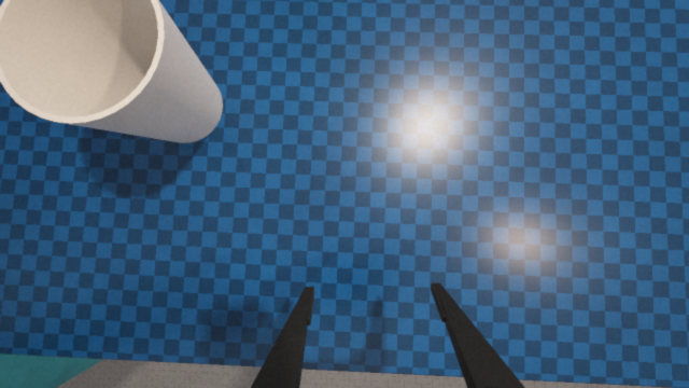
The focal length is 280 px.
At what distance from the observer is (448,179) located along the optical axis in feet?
0.754

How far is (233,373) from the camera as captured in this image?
92.9 centimetres

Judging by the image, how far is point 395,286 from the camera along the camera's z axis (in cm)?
22.5

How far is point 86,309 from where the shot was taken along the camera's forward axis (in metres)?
0.229

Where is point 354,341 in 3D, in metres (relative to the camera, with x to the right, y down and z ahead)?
(0.008, 0.115, 0.223)

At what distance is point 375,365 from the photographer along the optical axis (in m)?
0.222

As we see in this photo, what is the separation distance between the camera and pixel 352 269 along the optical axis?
227mm

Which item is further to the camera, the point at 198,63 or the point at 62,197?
the point at 62,197

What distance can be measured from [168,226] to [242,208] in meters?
0.062

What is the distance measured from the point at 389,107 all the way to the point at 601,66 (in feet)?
0.579

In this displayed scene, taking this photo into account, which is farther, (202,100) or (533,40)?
(533,40)

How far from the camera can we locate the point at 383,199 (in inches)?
9.05

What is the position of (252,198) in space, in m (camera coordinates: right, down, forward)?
(-0.075, 0.004, 0.232)

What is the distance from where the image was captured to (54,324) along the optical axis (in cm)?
22.9

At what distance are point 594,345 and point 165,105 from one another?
0.345 metres

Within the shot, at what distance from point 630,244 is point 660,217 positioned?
32 millimetres

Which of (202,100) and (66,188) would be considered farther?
(66,188)

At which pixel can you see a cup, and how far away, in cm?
(107, 67), 19.7 cm
